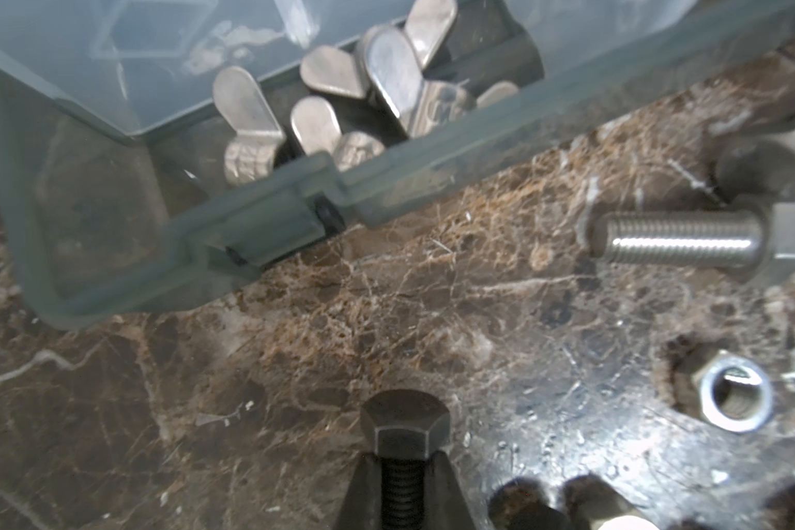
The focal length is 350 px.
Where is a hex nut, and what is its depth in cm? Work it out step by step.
Location: (731, 399)
Edge pixels: (712, 424), (737, 355)
Apparent span = √((737 - 712)² + (424 - 355)²) = 73 px
True span ≈ 2.1 cm
Distance from the camera = focal length · true span / apparent span = 350 · 2.1 / 73 = 10.1 cm
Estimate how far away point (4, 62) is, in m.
0.084
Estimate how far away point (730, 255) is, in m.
0.101
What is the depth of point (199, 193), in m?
0.125
